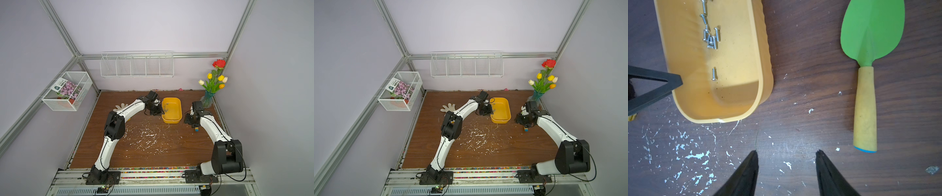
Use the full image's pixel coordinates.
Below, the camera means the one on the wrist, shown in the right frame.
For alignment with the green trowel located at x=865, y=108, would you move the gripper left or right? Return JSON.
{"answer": "right"}
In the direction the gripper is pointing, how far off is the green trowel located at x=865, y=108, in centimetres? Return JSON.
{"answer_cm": 5.6}
